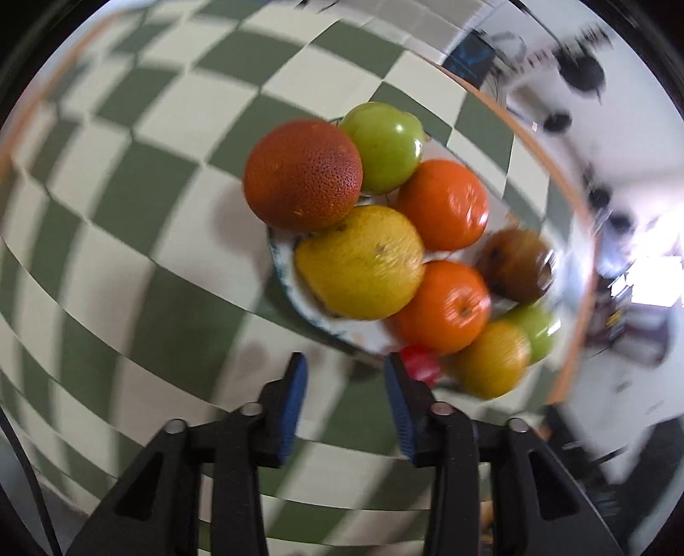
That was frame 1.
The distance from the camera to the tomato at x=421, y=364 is 0.14 meters.
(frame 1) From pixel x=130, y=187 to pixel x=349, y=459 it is 0.27 meters.
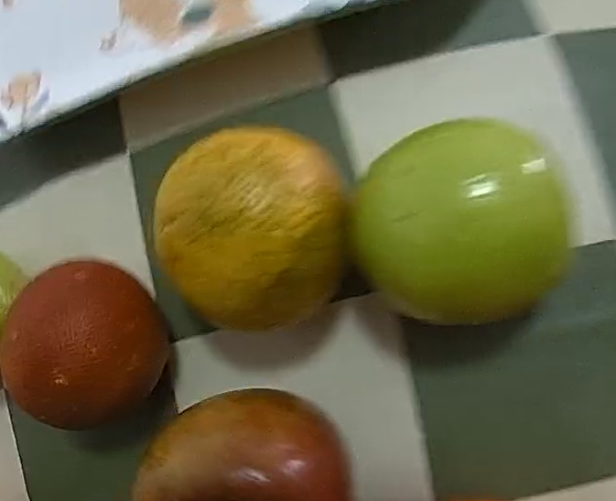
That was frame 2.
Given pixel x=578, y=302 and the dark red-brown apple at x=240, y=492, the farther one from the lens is pixel x=578, y=302.
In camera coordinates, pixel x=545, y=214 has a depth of 0.13 meters.
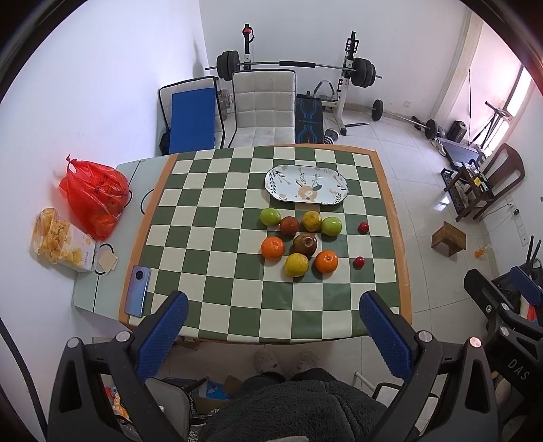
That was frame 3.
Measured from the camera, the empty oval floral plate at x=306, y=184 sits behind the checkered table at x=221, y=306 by 0.17 meters.
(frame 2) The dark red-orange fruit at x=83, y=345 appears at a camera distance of 0.15 meters.
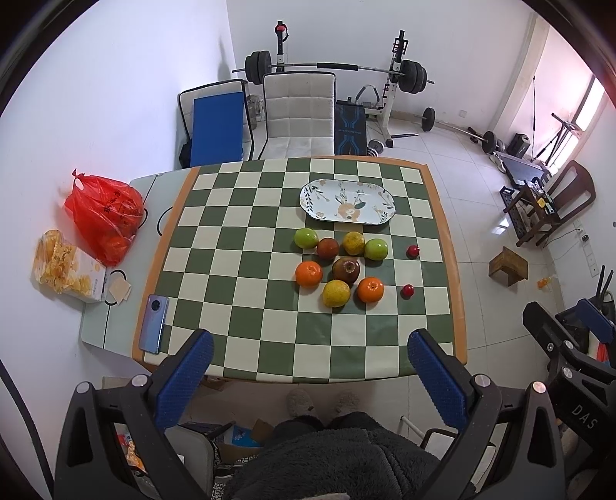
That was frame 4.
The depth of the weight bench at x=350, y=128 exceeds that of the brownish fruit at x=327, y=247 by 1.17 meters.
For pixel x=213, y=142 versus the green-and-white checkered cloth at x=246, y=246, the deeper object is pixel x=213, y=142.
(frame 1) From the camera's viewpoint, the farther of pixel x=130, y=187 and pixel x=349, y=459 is pixel x=349, y=459.
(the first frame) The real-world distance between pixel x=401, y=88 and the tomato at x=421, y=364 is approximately 0.23 meters.
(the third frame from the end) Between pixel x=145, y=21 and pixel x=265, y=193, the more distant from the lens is pixel x=145, y=21.
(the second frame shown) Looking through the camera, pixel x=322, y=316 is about 0.18 meters away.
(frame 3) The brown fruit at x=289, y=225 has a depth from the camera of 0.56 meters.
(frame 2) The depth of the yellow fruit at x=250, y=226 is 0.14 meters.
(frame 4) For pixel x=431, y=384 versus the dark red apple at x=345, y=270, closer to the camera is pixel x=431, y=384.
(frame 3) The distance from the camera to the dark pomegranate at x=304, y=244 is 0.53 meters.
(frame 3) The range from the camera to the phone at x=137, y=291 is 0.51 meters.
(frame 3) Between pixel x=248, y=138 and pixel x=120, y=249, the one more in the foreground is pixel x=120, y=249.
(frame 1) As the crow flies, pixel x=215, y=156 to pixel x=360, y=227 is 0.12 meters.
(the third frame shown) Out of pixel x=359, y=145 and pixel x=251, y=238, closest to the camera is pixel x=251, y=238.
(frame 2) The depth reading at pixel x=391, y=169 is 0.14 meters.
